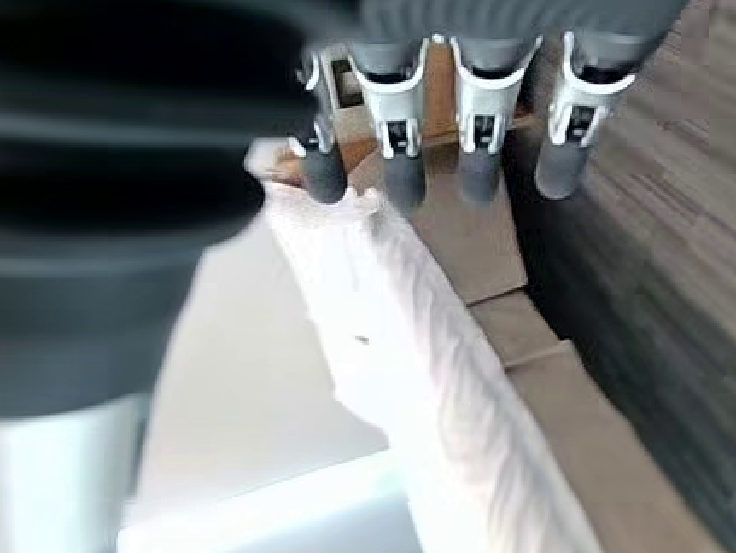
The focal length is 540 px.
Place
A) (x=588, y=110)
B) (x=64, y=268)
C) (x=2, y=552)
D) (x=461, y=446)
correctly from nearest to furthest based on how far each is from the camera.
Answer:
(x=64, y=268) < (x=2, y=552) < (x=588, y=110) < (x=461, y=446)

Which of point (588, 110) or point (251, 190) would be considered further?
point (588, 110)

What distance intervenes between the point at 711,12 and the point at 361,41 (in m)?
1.020

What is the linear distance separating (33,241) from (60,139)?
12 millimetres

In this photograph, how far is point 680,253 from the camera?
106.8 centimetres

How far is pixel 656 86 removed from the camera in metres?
1.020

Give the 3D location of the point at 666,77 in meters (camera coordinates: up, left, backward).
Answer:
(0.377, -0.565, -0.986)

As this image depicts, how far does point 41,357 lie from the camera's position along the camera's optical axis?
77 millimetres

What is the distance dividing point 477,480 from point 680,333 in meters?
0.604

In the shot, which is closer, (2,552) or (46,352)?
(46,352)

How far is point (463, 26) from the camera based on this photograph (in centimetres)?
9.4

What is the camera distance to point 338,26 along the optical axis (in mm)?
78

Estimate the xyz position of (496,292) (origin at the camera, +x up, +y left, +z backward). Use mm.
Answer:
(-35, -272, -1123)

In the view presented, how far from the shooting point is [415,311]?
112.6cm

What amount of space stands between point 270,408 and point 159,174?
2.142 meters

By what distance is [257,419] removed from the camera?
2.110m

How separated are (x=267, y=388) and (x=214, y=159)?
209.5 centimetres

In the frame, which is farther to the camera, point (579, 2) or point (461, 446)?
point (461, 446)

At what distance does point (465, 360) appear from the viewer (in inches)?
39.73

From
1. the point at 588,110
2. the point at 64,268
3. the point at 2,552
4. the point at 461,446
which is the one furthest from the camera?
the point at 461,446

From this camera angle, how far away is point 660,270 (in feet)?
3.778

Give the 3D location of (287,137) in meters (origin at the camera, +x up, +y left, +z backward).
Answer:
(0.021, 0.012, -0.084)

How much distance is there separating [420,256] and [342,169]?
1046 millimetres
